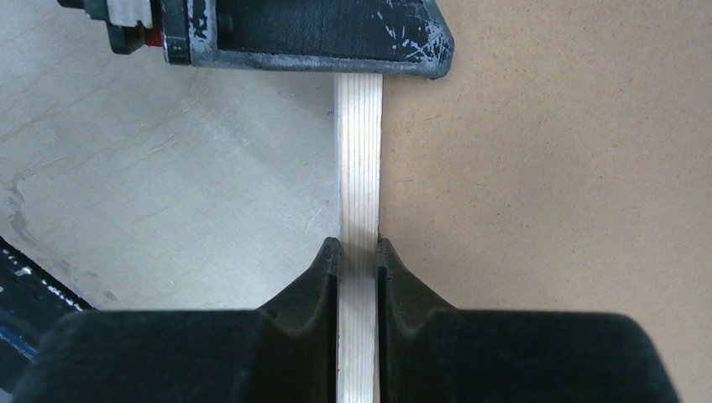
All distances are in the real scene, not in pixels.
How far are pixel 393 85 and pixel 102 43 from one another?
0.160 metres

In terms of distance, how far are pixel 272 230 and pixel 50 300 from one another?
0.573ft

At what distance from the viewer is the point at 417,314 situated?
0.244ft

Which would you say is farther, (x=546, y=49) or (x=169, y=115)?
(x=169, y=115)

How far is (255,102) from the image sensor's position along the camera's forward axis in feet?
0.664

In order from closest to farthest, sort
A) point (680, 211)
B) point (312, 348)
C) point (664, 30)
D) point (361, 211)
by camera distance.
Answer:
point (312, 348) < point (361, 211) < point (664, 30) < point (680, 211)

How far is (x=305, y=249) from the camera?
0.763 ft

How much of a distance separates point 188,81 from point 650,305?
30.3 centimetres

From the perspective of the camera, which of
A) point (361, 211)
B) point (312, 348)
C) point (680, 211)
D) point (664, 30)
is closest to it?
point (312, 348)

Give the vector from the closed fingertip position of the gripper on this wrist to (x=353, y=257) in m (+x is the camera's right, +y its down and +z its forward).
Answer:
(-0.003, 0.006, 0.006)

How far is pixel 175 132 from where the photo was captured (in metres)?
0.211

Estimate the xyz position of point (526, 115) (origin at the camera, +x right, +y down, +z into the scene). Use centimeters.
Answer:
(8.6, -4.9, 19.1)

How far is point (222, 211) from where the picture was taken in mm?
227

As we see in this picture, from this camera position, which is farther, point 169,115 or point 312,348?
point 169,115

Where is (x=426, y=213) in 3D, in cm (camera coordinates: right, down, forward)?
(3.7, 0.3, 21.1)

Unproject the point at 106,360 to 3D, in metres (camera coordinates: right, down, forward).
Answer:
(-0.022, 0.013, 0.031)

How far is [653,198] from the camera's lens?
7.85 inches

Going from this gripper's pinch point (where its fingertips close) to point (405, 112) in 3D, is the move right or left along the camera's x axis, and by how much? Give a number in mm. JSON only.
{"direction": "right", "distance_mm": 24}

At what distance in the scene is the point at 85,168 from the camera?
22.2 centimetres

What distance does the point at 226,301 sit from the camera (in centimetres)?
25.1

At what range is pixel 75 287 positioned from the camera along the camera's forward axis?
0.254m

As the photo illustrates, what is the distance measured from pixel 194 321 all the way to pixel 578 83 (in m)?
0.212

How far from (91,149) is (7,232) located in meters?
0.094

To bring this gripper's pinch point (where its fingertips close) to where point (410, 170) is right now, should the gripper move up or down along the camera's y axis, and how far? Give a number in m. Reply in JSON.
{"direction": "up", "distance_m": 0.036}

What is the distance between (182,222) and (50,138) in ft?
0.296

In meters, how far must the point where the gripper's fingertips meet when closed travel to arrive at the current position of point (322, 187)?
0.076

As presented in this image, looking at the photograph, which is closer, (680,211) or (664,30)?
(664,30)
